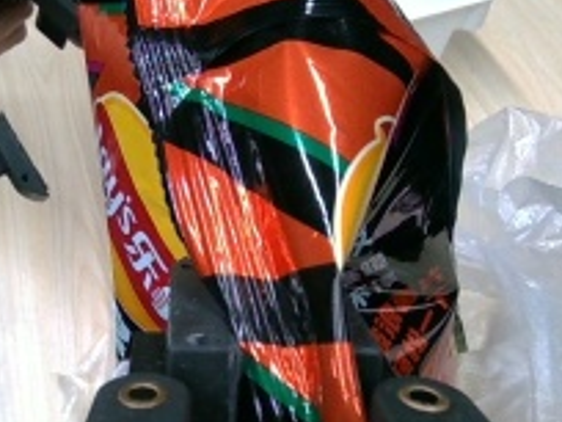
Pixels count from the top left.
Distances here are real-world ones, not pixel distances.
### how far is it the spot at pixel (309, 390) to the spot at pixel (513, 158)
~28.5 centimetres

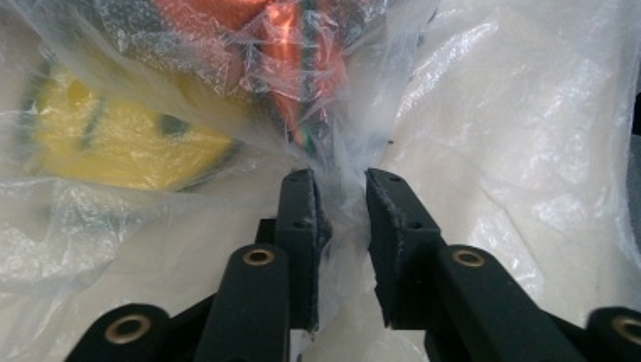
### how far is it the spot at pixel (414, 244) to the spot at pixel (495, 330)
~2.3 centimetres

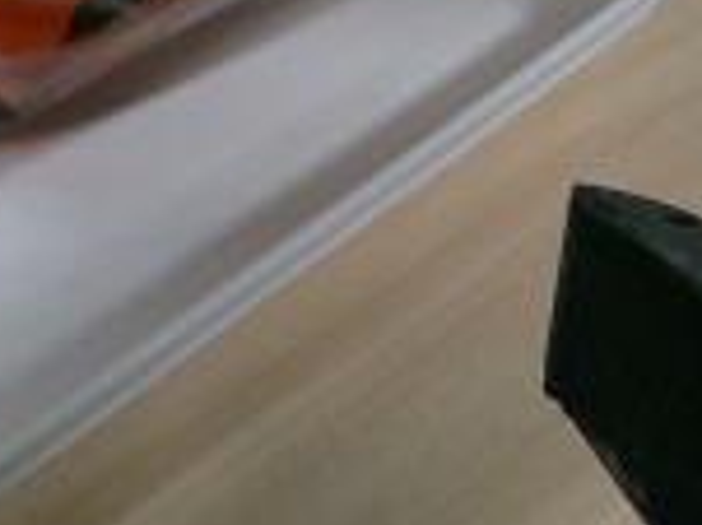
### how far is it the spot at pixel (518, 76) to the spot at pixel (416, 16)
~3.5 centimetres

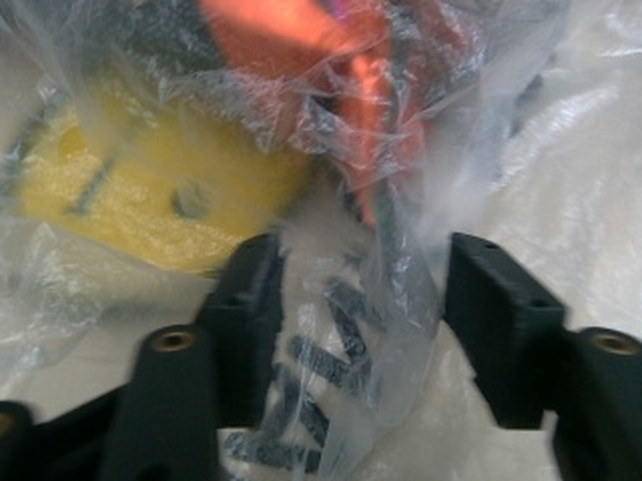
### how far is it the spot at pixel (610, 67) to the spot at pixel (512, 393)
~12.8 centimetres

